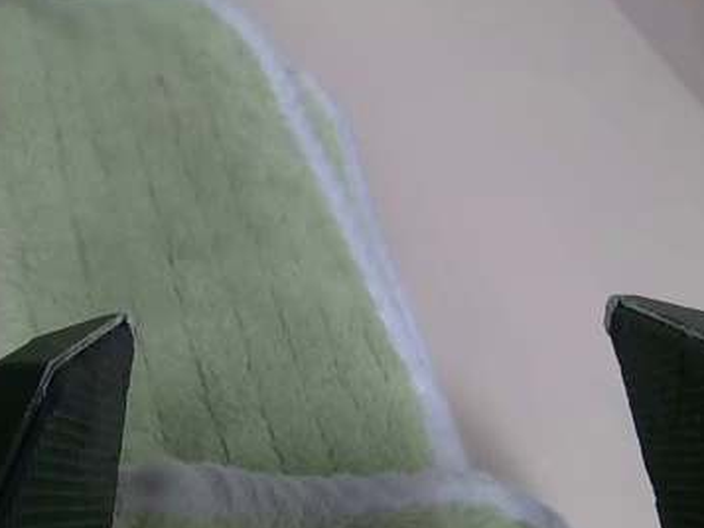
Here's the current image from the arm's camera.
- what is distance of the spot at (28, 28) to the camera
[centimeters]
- 22.1 cm
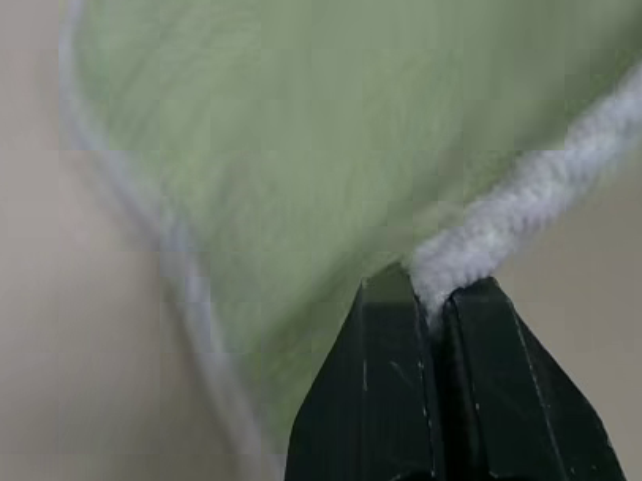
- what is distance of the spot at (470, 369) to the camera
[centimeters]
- 6.9 cm
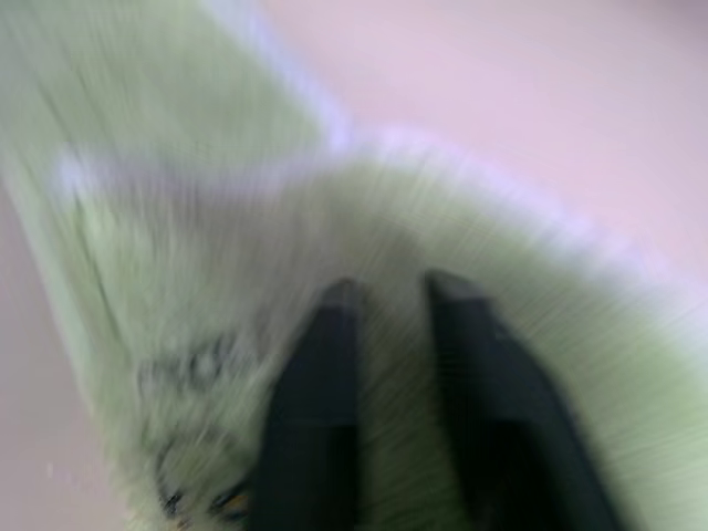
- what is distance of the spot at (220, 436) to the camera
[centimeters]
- 8.2 cm
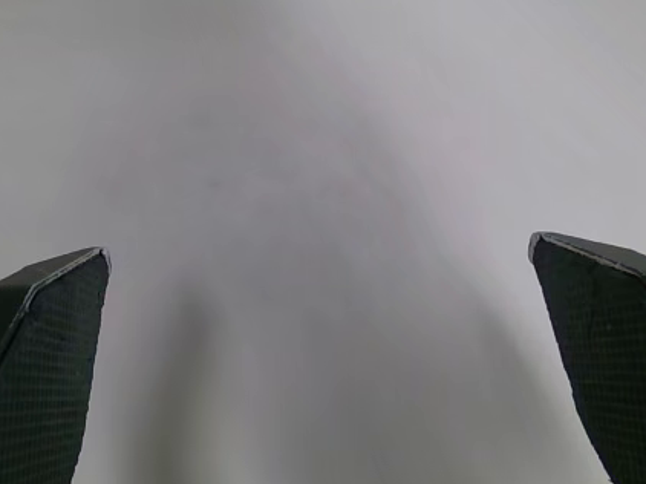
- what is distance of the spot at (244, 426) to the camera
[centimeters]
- 12.6 cm
